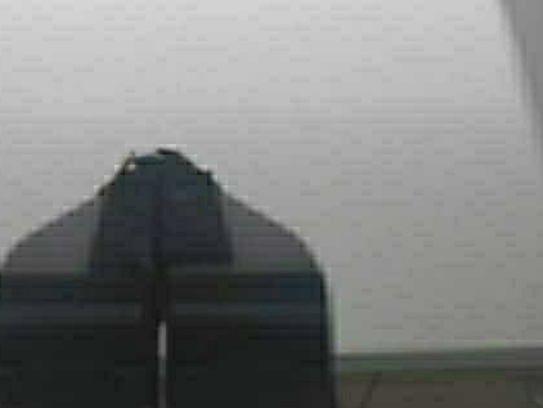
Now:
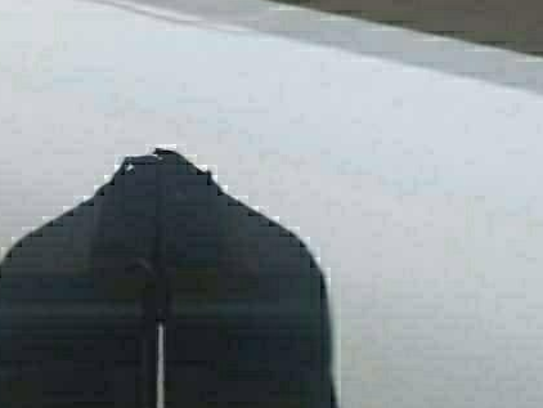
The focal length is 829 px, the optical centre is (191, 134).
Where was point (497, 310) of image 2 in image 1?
[172, 60]
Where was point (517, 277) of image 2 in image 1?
[182, 31]
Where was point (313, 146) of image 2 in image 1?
out of view
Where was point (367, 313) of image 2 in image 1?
[64, 96]
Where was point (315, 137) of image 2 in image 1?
out of view
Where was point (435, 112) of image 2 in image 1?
out of view
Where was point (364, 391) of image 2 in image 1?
[77, 153]
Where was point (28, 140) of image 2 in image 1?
out of view
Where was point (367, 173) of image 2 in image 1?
out of view
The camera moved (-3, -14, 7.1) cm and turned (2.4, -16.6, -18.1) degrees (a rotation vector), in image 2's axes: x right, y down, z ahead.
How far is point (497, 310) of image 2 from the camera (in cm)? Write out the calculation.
Same point in image 1: (172, 60)
Lens distortion: small
Corrected for the turn = (172, 60) rotated by (-2.4, 16.6, 18.1) degrees = (433, 129)
Disparity in y = 129 - 310 = -181 px
Pixels from centre = 129 - 134 = -5 px
Depth = (focal length × move down - pixels from centre × move ahead) / disparity = (829 × (-14) - (-5) × 7.1) / (-181) = (-11606 - (-35.5)) / (-181) = -11570.5 / (-181) = 63.9 cm
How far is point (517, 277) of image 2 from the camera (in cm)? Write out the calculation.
Same point in image 1: (182, 31)
Lens distortion: small
Corrected for the turn = (182, 31) rotated by (-2.4, 16.6, 18.1) degrees = (453, 103)
Disparity in y = 103 - 277 = -174 px
Pixels from centre = 103 - 134 = -31 px
Depth = (focal length × move down - pixels from centre × move ahead) / disparity = (829 × (-14) - (-31) × 7.1) / (-174) = (-11606 - (-220.1)) / (-174) = -11385.9 / (-174) = 65.4 cm
